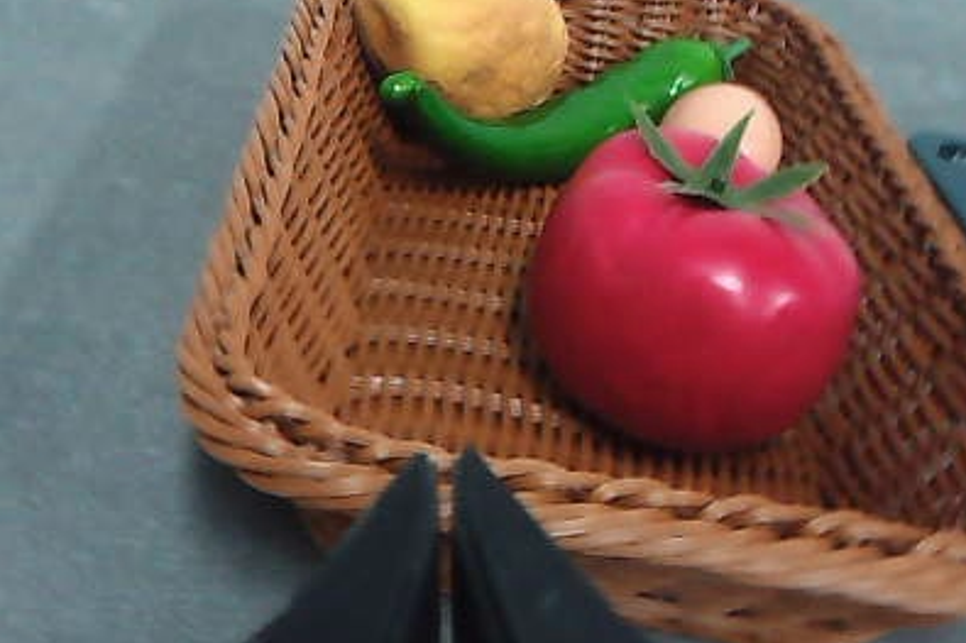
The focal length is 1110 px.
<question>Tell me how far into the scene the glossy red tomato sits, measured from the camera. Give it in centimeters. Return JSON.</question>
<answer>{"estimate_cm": 25.0}</answer>
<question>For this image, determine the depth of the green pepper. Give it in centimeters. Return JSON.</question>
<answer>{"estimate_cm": 37.3}</answer>
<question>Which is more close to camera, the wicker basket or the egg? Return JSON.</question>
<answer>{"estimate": "wicker basket"}</answer>
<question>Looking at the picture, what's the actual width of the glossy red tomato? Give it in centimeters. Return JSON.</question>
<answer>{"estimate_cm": 7.7}</answer>
